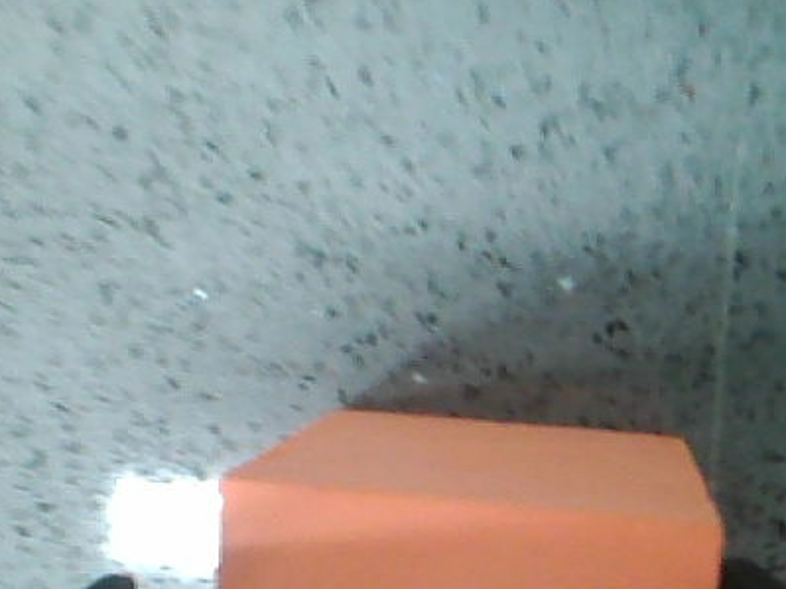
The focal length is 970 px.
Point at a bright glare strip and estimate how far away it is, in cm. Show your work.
Pixel: (162, 517)
Edges: (161, 573), (165, 476)
Apparent size = sqrt((165 - 161)**2 + (573 - 476)**2) = 97 px
Real size ~ 1.9 cm
Distance = focal length * real size / apparent size = 970 * 1.9 / 97 = 19.0 cm
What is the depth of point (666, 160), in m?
0.163
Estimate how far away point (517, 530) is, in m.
0.112
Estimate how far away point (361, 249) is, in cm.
17.3
